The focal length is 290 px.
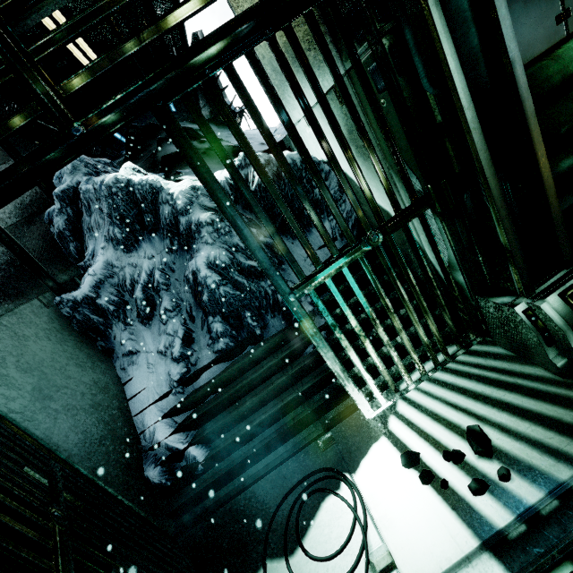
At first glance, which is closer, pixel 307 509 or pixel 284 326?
pixel 307 509

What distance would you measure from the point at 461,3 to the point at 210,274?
2.68 meters

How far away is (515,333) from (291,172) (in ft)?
7.03

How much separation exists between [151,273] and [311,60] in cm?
278

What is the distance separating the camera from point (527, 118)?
1.76m

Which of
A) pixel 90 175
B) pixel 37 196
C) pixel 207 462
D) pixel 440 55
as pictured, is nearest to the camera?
pixel 440 55

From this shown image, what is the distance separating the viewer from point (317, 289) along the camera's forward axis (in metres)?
3.40

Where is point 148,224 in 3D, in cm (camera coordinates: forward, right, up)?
(343, -166, 75)

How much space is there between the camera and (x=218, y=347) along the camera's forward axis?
3350 mm

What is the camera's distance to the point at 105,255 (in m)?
3.61

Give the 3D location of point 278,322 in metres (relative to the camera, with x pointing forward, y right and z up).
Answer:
(3.38, -0.09, -0.43)

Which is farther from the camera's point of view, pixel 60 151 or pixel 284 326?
pixel 284 326

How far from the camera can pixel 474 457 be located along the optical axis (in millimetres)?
2012

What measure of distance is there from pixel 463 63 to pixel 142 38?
5.92 ft

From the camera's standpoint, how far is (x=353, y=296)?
3.36 m

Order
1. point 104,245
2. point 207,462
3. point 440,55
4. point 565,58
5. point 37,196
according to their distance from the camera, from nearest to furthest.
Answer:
point 440,55, point 565,58, point 207,462, point 104,245, point 37,196

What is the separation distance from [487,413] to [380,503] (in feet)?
3.48

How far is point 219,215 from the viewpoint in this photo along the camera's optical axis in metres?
3.22

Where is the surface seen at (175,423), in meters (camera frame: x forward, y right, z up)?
(3.23, -1.26, -1.55)

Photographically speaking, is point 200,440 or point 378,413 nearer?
point 378,413

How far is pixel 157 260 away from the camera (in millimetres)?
3500

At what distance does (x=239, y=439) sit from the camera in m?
3.01

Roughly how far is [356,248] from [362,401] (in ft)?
4.57
